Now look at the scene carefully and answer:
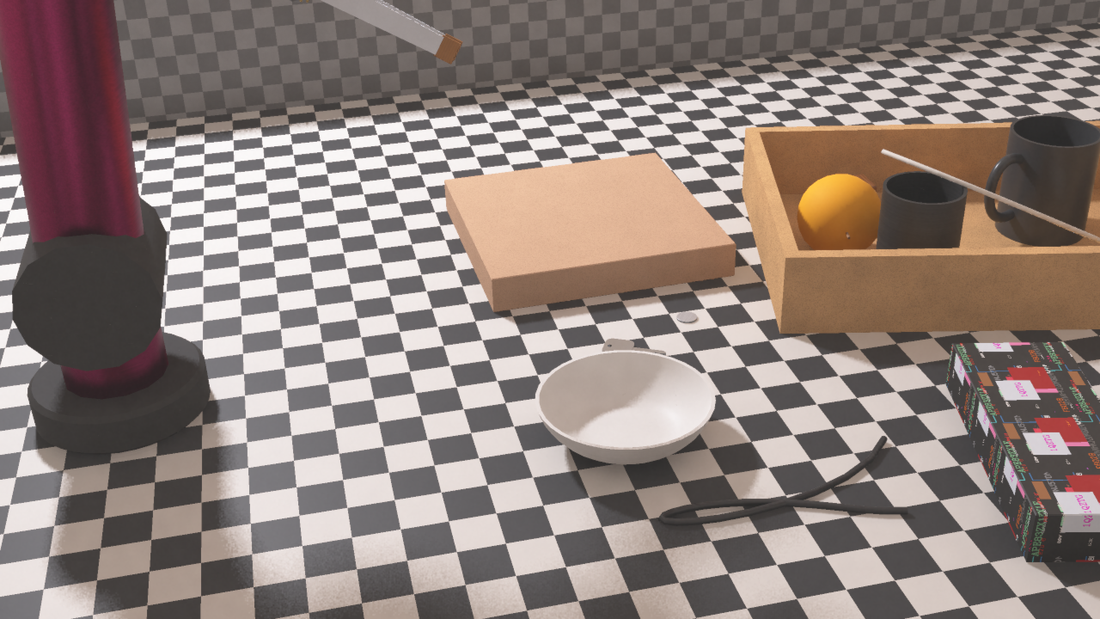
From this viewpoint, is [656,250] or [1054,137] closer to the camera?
[656,250]

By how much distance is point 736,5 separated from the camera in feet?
5.666

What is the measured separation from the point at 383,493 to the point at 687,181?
2.012ft

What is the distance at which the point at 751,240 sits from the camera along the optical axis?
4.214 ft

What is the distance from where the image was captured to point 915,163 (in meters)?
1.140

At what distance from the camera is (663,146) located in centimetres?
150.4

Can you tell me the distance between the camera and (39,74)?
2.855 ft

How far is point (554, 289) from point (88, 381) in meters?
0.413

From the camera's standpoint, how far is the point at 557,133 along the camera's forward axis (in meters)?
1.549

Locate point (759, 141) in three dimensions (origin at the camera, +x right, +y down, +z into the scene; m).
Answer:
(0.215, -0.173, 1.314)

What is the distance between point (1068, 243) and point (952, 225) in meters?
0.205

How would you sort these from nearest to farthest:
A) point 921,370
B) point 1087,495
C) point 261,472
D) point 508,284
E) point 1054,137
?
point 1087,495, point 261,472, point 921,370, point 508,284, point 1054,137

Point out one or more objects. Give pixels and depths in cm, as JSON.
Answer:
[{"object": "coin", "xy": [687, 317], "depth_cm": 114.9}, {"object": "box", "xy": [1035, 442], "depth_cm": 90.5}]

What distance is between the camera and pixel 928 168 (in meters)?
1.135

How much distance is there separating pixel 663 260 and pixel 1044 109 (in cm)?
66.3

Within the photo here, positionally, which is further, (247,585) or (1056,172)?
(1056,172)

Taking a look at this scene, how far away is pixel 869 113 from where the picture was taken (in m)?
1.580

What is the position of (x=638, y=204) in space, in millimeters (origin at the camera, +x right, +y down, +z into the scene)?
(88, -106, 1284)
